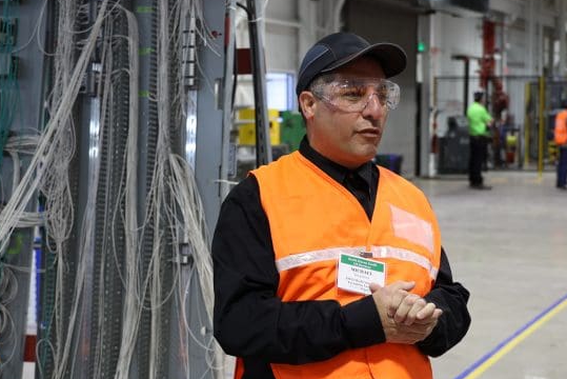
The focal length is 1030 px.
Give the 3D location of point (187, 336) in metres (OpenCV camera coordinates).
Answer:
(-0.36, 0.55, 3.88)

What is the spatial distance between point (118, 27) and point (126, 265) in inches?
36.1

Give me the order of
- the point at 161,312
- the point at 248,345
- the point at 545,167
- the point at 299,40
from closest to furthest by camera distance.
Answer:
the point at 248,345 < the point at 161,312 < the point at 299,40 < the point at 545,167

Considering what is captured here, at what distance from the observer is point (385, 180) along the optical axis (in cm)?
228

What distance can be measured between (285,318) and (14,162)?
2.35 metres

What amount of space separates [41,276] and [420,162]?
19.1 meters

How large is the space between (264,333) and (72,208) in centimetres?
217

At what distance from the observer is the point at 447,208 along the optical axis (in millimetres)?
15796

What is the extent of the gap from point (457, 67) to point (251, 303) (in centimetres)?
2421

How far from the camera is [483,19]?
26470 millimetres

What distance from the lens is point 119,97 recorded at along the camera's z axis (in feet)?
13.2

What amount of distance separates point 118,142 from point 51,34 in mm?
511

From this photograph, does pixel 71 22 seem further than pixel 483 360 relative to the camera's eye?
No

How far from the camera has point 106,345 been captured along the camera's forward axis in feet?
13.1

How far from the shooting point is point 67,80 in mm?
3981

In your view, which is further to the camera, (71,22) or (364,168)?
(71,22)

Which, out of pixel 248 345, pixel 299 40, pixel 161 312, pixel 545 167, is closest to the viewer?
pixel 248 345

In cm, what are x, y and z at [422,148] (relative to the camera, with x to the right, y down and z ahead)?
(308, -90, 2273)

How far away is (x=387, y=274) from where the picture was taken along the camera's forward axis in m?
2.13

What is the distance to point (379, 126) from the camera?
2.16 m

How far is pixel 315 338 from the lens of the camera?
1.97 meters

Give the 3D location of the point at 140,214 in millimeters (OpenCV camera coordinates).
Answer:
(-546, 95, 3974)

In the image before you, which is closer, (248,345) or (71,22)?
(248,345)
